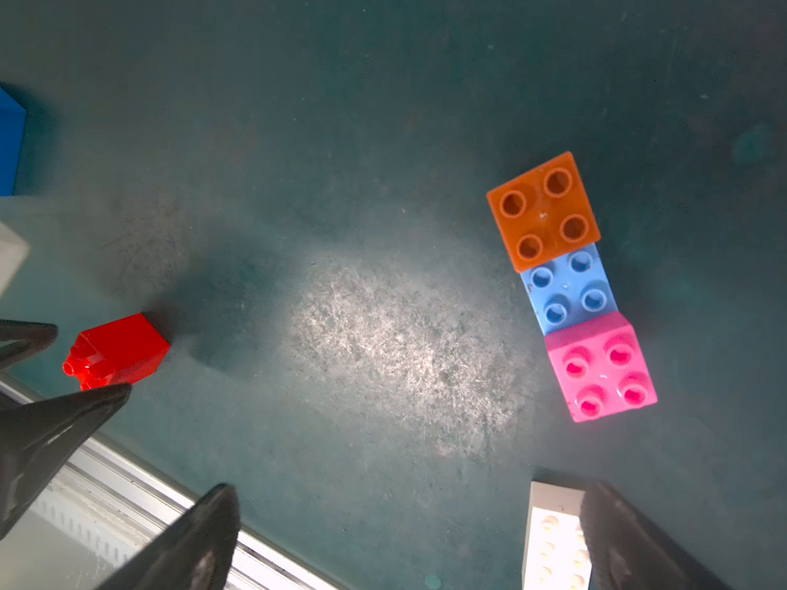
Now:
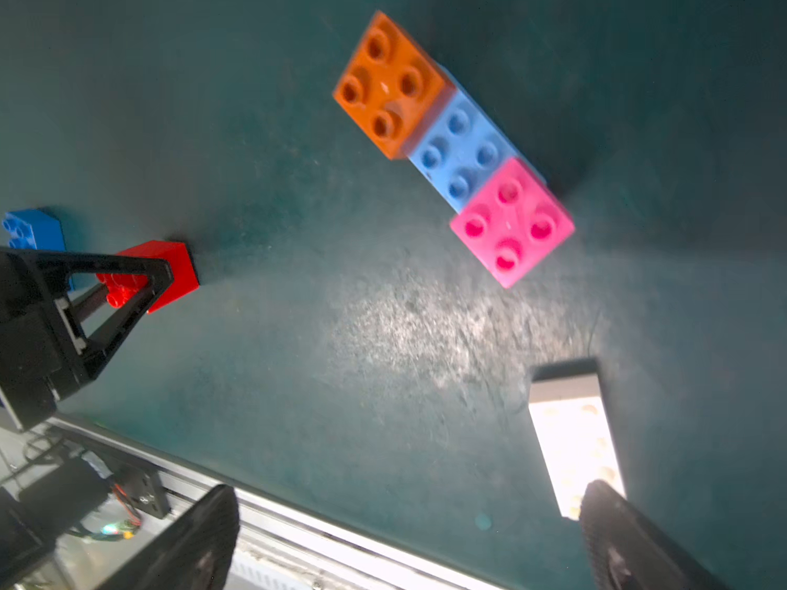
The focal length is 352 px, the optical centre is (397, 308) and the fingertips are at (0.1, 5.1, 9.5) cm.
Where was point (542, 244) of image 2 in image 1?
[628, 405]
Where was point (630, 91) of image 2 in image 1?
[712, 292]
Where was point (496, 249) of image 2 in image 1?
[584, 391]
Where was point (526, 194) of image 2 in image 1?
[630, 359]
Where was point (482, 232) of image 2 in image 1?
[581, 374]
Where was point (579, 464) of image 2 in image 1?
[557, 566]
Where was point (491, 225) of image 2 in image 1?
[590, 371]
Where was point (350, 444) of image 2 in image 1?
[320, 476]
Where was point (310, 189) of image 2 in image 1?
[386, 231]
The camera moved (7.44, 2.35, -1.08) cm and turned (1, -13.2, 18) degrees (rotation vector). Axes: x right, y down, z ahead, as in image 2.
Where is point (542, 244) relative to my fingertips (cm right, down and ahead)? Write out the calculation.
Same point in image 1: (628, 405)
Lens distortion: small
With the camera's turn undone = (628, 405) rotated by (-1, 13.2, -18) degrees = (794, 326)
Shift in x = 794 - 542 = 252 px
Pixels from centre = 794 - 397 = 397 px
Depth = (focal length * move right - pixels from centre * move ahead) / shift = (352 * 7.44 - 397 * (-1.08)) / 252 = (2618.88 - (-428.76)) / 252 = 3047.64 / 252 = 12.1 cm
Right of the camera ~ 5.0 cm
Down from the camera ~ -2.0 cm
Offset = (right, down, depth) - fingertips = (5.0, -2.0, 12.1) - (0.1, 5.1, 9.5) = (4.9, -7.1, 2.6) cm
Is that point where the fingertips would close? no
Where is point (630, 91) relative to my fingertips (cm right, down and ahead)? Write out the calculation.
Same point in image 1: (712, 292)
Lens distortion: small
With the camera's turn undone = (712, 292) rotated by (-1, 13.2, -18) degrees = (868, 155)
Shift in x = 868 - 630 = 238 px
Pixels from centre = 868 - 397 = 471 px
Depth = (focal length * move right - pixels from centre * move ahead) / shift = (352 * 7.44 - 471 * (-1.08)) / 238 = (2618.88 - (-508.68)) / 238 = 3127.56 / 238 = 13.1 cm
Right of the camera ~ 8.6 cm
Down from the camera ~ -7.5 cm
Offset = (right, down, depth) - fingertips = (8.6, -7.5, 13.1) - (0.1, 5.1, 9.5) = (8.5, -12.6, 3.6) cm
Is that point where the fingertips would close? no
